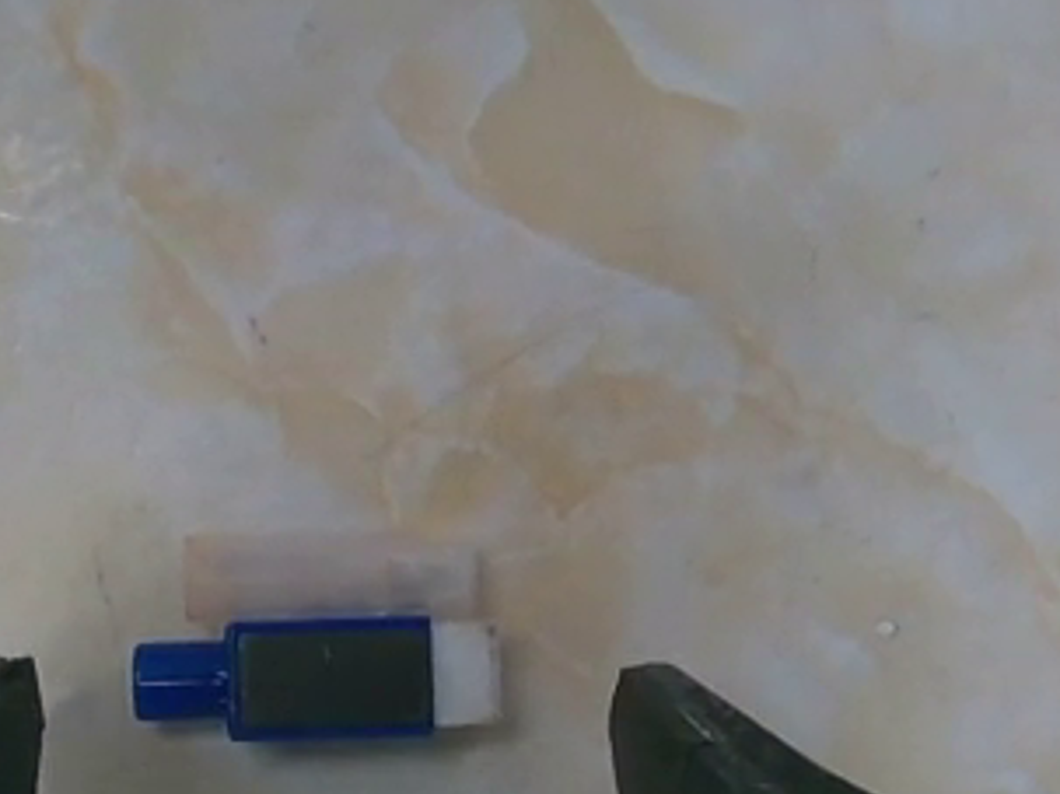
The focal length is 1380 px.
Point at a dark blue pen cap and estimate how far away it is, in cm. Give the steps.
Location: (180, 680)
Opposite edges: (134, 682), (229, 682)
Size in pixels = 229 - 134 = 95 px
Actual size ~ 1.1 cm
Depth = focal length * actual size / size in pixels = 1380 * 1.1 / 95 = 16.0 cm
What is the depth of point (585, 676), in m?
0.162
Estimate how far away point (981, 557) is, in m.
0.165
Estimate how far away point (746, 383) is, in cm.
16.6
